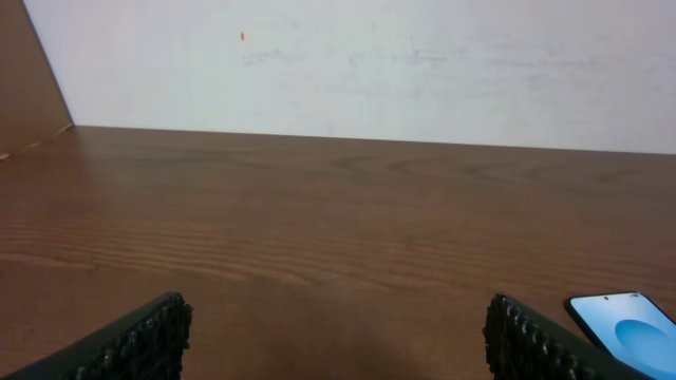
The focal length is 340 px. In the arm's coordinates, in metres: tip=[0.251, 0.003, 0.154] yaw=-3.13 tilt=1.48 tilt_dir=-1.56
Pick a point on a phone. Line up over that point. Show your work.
Phone: pixel (623, 322)
Spot straight below the gripper: below the image
Gap right in the image: about 0.238 m
Gap up in the image: about 0.120 m
Image right, in the arm's axes = (cos(yaw), sin(yaw)) = (cos(-3.13), sin(-3.13)) = (-1.000, -0.012)
Image up, in the arm's axes = (-sin(yaw), cos(yaw)) = (0.012, -1.000)
Move = gap right * image right + gap up * image up = 0.238 * (-1.000, -0.012) + 0.120 * (0.012, -1.000) = (-0.237, -0.123) m
New position = tip + move = (0.251, 0.003) + (-0.237, -0.123) = (0.014, -0.120) m
Length of the move = sqrt((-0.237)^2 + (-0.123)^2) = 0.267 m
Lined up to begin with (within 0.02 m)? 0.267 >= 0.02, so no
